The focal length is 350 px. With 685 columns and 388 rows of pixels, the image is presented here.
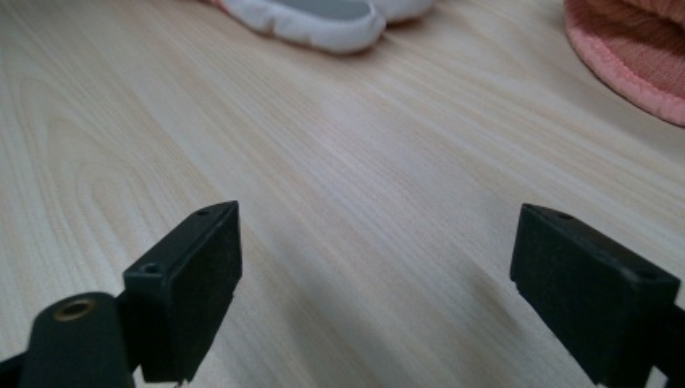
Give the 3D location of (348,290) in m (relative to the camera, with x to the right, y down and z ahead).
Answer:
(0.002, 0.032, 0.118)

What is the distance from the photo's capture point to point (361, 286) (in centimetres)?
11.8

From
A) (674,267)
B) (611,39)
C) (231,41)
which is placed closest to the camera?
(674,267)

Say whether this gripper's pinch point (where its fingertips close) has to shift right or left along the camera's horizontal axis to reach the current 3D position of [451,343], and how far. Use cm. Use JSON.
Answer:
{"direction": "right", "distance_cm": 2.5}

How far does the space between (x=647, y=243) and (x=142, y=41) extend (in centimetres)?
24.8

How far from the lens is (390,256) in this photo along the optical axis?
12.3cm

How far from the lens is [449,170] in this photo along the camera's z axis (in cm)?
13.7

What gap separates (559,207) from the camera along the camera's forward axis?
125 millimetres

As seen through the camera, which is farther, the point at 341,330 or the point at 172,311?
the point at 341,330

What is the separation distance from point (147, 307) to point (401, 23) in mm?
174

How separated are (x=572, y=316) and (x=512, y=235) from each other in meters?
0.054

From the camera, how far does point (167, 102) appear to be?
0.169 metres

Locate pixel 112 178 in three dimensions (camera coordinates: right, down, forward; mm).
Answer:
(-99, -6, 150)

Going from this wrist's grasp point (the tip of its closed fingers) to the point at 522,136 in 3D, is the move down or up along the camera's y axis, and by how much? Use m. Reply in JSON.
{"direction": "up", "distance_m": 0.030}

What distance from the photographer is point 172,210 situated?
0.139 metres

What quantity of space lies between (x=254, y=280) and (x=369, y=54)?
0.391 ft

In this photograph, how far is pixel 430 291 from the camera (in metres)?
0.115

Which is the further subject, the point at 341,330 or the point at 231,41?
the point at 231,41

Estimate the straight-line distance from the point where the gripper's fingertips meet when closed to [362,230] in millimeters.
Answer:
17

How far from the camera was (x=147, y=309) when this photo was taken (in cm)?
6.1

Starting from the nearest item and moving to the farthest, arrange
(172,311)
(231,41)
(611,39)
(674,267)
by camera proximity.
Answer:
(172,311) → (674,267) → (611,39) → (231,41)

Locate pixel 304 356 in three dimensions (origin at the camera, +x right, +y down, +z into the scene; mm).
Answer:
(-12, 51, 109)

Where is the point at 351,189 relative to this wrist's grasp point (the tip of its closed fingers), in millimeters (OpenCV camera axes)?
(-5, -8, 25)

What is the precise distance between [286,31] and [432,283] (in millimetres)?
142

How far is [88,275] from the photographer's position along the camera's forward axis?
0.129 metres

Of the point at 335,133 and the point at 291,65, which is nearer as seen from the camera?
the point at 335,133

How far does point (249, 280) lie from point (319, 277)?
0.081 ft
